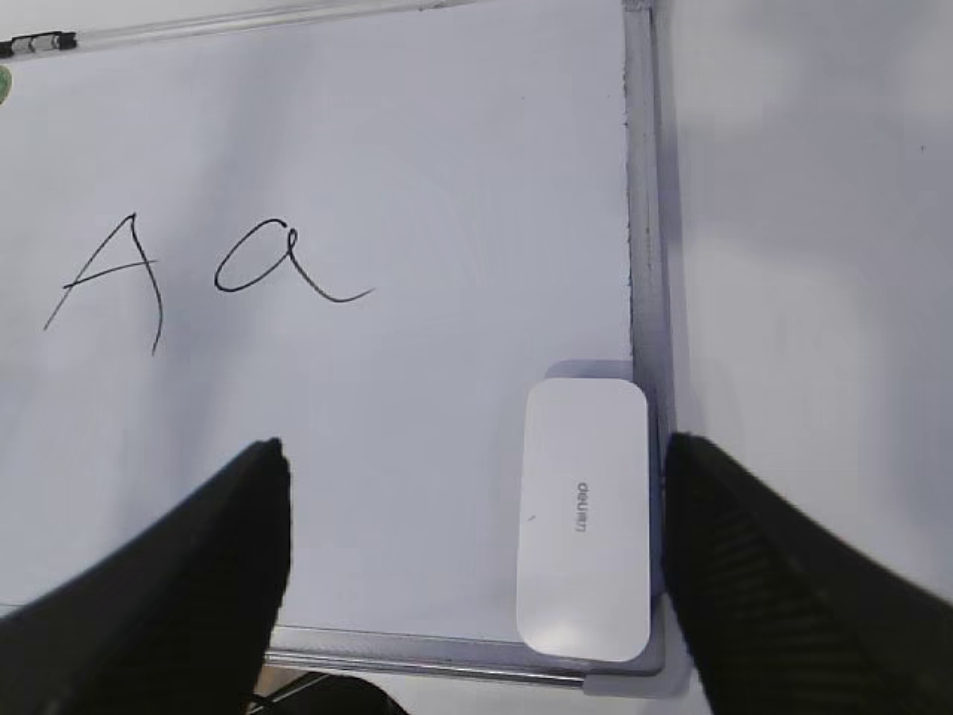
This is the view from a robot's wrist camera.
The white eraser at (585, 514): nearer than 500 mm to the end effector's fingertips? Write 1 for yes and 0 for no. 1
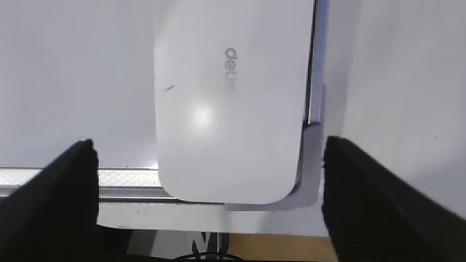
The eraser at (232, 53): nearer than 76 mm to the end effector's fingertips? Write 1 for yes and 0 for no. 1
